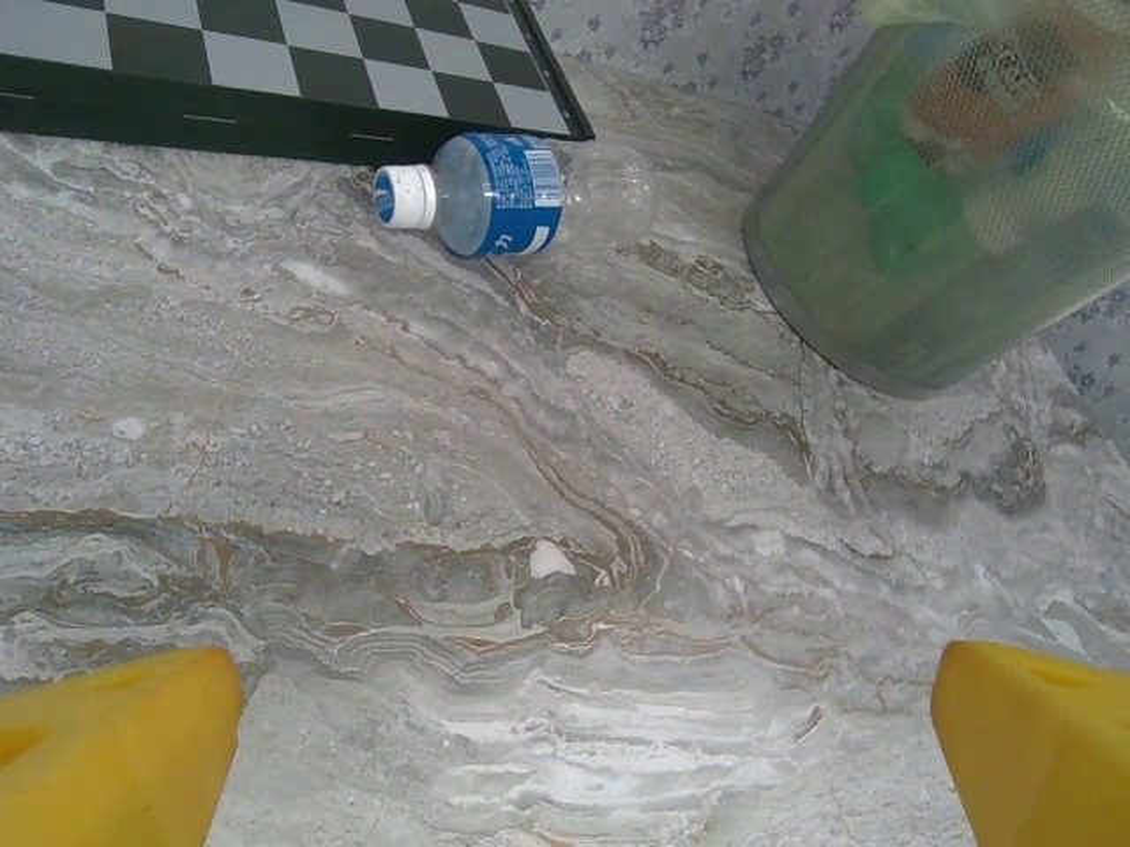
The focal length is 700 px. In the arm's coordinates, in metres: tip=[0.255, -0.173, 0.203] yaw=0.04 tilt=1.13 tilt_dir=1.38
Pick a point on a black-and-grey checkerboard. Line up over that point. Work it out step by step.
Black-and-grey checkerboard: pixel (265, 53)
Spot straight below the gripper: (341, 827)
Gap right in the image ≈ -0.113 m
Gap up in the image ≈ 0.330 m
Image right, in the arm's axes = (cos(yaw), sin(yaw)) = (cos(0.04), sin(0.04)) = (0.999, 0.040)
Image up, in the arm's axes = (-sin(yaw), cos(yaw)) = (-0.040, 0.999)
Move = gap right · image right + gap up · image up = -0.113 · (0.999, 0.040) + 0.330 · (-0.040, 0.999) = (-0.126, 0.325) m
Target = tip + move = (0.255, -0.173) + (-0.126, 0.325) = (0.129, 0.152) m
Length of the move = √((-0.126)² + 0.325²) = 0.349 m
Lined up to begin with (within 0.02 m)? 0.349 ≥ 0.02, so no
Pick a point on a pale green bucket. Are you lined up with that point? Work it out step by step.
Pale green bucket: pixel (919, 336)
Spot straight below the gripper: (341, 827)
Gap right in the image ≈ 0.301 m
Gap up in the image ≈ 0.288 m
Image right, in the arm's axes = (cos(yaw), sin(yaw)) = (cos(0.04), sin(0.04)) = (0.999, 0.040)
Image up, in the arm's axes = (-sin(yaw), cos(yaw)) = (-0.040, 0.999)
Move = gap right · image right + gap up · image up = 0.301 · (0.999, 0.040) + 0.288 · (-0.040, 0.999) = (0.289, 0.300) m
Target = tip + move = (0.255, -0.173) + (0.289, 0.300) = (0.544, 0.127) m
Length of the move = √(0.289² + 0.300²) = 0.417 m
Lined up (within 0.02 m)? 0.417 ≥ 0.02, so no
